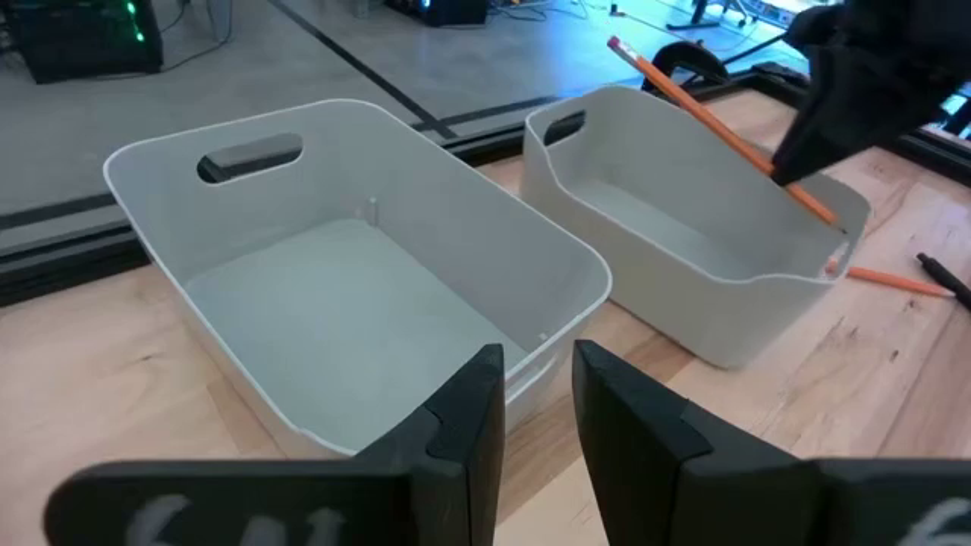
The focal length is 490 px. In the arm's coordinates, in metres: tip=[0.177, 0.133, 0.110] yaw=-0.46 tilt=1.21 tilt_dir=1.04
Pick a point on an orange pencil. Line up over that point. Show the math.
Orange pencil: pixel (760, 158)
Spot straight below the gripper: below the image
Error right in the image ≈ 0.164 m
Error up in the image ≈ 0.207 m
Image right, in the arm's axes = (cos(yaw), sin(yaw)) = (cos(-0.46), sin(-0.46)) = (0.896, -0.444)
Image up, in the arm's axes = (-sin(yaw), cos(yaw)) = (0.444, 0.896)
Move = error right * image right + error up * image up = 0.164 * (0.896, -0.444) + 0.207 * (0.444, 0.896) = (0.239, 0.113) m
New position = tip + move = (0.177, 0.133) + (0.239, 0.113) = (0.416, 0.246) m
Distance to move = sqrt(0.239^2 + 0.113^2) = 0.264 m
Already lined up (within 0.02 m)? 0.264 >= 0.02, so no
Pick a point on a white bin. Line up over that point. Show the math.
White bin: pixel (716, 249)
Spot straight below the gripper: below the image
Error right in the image ≈ 0.182 m
Error up in the image ≈ 0.223 m
Image right, in the arm's axes = (cos(yaw), sin(yaw)) = (cos(-0.46), sin(-0.46)) = (0.896, -0.444)
Image up, in the arm's axes = (-sin(yaw), cos(yaw)) = (0.444, 0.896)
Move = error right * image right + error up * image up = 0.182 * (0.896, -0.444) + 0.223 * (0.444, 0.896) = (0.262, 0.119) m
New position = tip + move = (0.177, 0.133) + (0.262, 0.119) = (0.439, 0.252) m
Distance to move = sqrt(0.262^2 + 0.119^2) = 0.288 m
Already lined up (within 0.02 m)? 0.288 >= 0.02, so no
